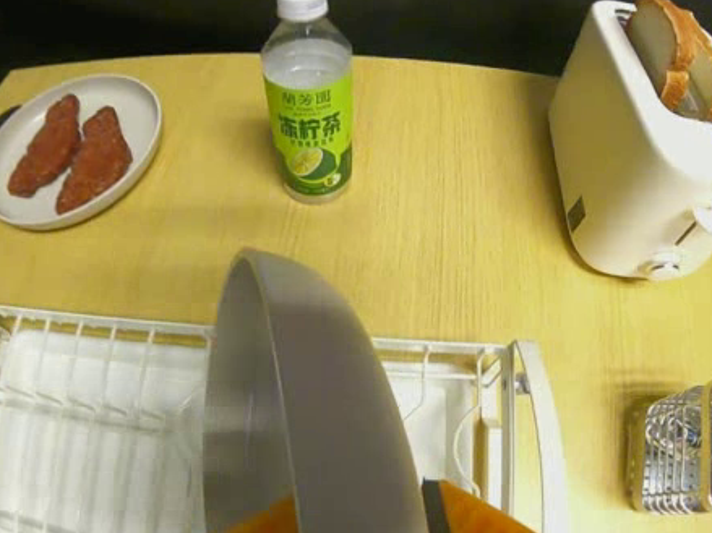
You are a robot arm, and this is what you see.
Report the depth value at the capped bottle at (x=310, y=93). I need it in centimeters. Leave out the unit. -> 33.1
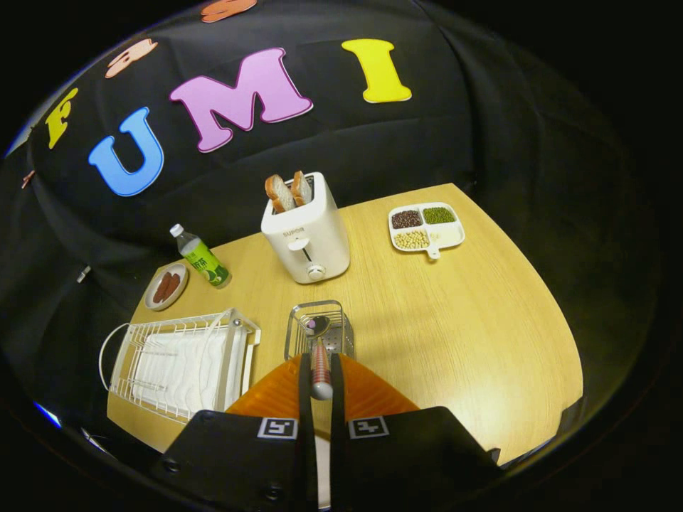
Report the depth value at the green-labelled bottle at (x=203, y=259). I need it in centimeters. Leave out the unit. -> 47.4
